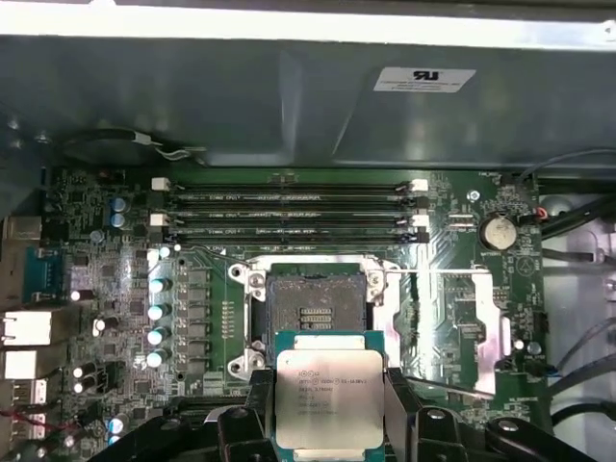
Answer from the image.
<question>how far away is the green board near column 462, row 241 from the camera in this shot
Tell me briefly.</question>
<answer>23.6 cm or so.</answer>
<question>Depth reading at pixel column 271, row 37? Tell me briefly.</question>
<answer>It's roughly 8.4 cm from the lens.</answer>
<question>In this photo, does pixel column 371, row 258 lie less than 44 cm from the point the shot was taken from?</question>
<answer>yep</answer>
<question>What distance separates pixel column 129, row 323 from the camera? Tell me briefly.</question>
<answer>About 22.0 cm.</answer>
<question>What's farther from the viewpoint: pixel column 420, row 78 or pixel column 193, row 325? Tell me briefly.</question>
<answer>Probably pixel column 193, row 325.</answer>
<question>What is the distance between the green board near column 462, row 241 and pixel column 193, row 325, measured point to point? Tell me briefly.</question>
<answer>I'd say 16.8 cm.</answer>
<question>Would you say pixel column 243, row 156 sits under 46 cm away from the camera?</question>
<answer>yep</answer>
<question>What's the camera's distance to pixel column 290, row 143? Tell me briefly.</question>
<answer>Approximately 19.2 cm.</answer>
